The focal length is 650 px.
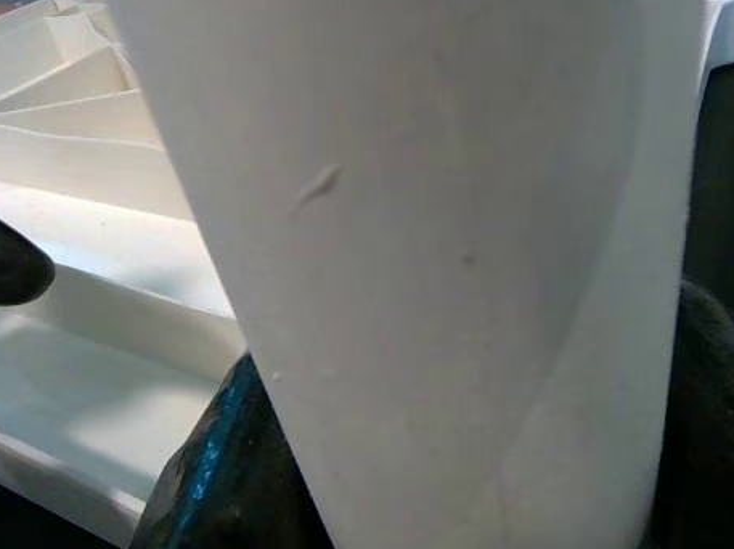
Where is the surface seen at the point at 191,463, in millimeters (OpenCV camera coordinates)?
(-17, 18, 65)

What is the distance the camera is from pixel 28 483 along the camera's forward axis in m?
0.176

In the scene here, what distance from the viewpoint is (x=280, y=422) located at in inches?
2.37

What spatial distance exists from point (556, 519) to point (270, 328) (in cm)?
3.0

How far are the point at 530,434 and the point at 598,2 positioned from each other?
0.034 metres

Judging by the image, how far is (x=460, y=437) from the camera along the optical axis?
2.08 inches

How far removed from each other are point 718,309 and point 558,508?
30 millimetres

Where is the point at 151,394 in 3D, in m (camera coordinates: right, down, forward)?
(-0.061, 0.034, 0.193)

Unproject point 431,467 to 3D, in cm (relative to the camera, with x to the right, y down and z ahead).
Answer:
(0.5, 1.6, 5.4)

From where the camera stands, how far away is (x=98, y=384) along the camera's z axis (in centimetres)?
19.8

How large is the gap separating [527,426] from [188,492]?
0.104 ft

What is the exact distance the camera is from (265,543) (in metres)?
0.059

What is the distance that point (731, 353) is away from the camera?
62mm

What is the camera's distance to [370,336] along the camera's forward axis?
0.051 metres

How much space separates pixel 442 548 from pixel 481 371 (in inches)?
0.73

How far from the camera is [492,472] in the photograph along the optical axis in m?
0.054

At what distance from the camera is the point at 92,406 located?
191 millimetres
